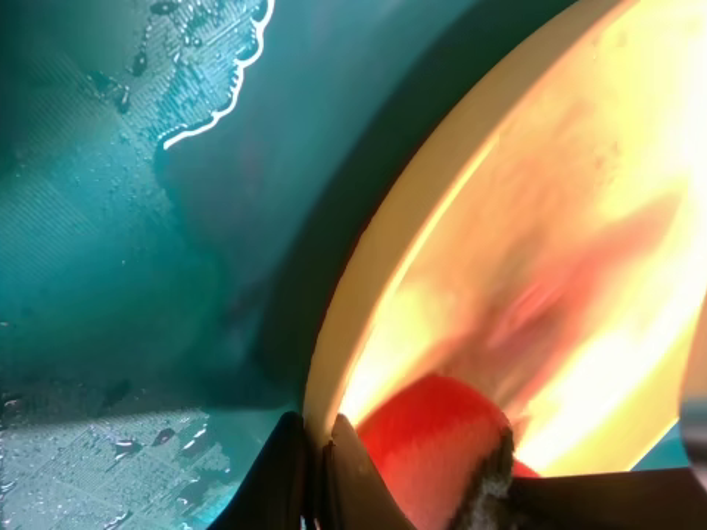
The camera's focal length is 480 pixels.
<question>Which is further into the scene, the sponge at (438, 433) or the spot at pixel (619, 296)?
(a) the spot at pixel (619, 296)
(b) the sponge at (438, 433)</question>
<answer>a</answer>
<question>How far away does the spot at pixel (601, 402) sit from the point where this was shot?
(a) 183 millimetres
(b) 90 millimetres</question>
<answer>a</answer>
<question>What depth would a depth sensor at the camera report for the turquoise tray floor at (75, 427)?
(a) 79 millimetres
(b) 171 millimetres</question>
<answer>a</answer>
